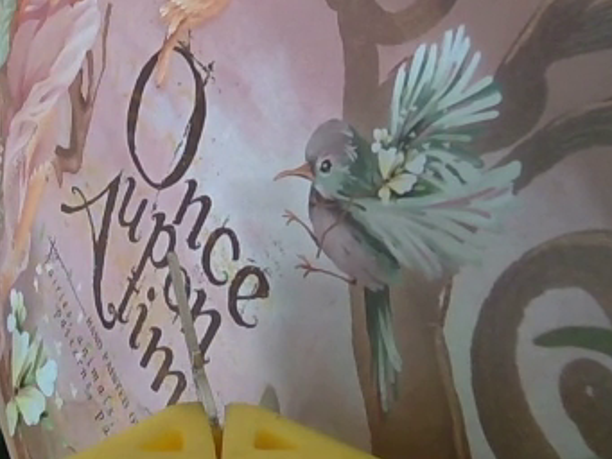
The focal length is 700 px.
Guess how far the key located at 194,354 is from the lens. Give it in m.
Around 0.118 metres
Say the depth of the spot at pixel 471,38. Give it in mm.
Around 80 millimetres
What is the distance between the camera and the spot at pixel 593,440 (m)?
Around 0.070 metres
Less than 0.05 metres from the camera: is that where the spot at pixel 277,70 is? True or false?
False
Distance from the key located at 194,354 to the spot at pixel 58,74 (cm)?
Around 8.3 centimetres
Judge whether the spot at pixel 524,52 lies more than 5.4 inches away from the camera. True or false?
False
